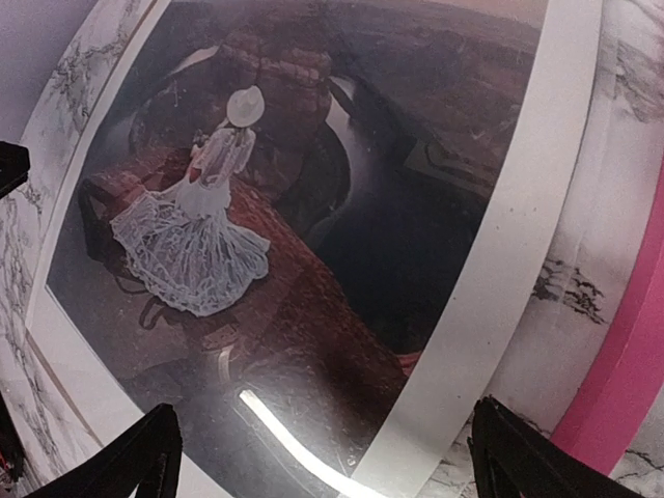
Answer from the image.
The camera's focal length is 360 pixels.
Operator: Which one is farther, camera-wise: the surface at (35, 76) or the surface at (24, 326)?
Robot: The surface at (35, 76).
Operator: How far back from the lens is the surface at (486, 301)? (in centimetres) A rough figure will do.
Robot: That's 11 cm.
Operator: Say the depth of the surface at (313, 334). (in centimetres) A rough figure will do.
Robot: It's 13 cm away.
Operator: Find the depth of the surface at (577, 415). (in centimetres) A rough figure will do.
Robot: Somewhere near 9 cm.
